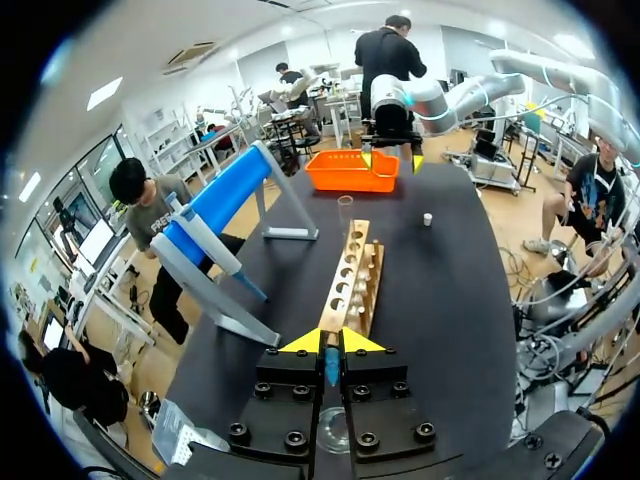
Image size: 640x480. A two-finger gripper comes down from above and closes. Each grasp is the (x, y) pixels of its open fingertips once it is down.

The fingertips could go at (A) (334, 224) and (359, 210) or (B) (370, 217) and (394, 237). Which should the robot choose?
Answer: A

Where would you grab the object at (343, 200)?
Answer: [[329, 223], [363, 210]]

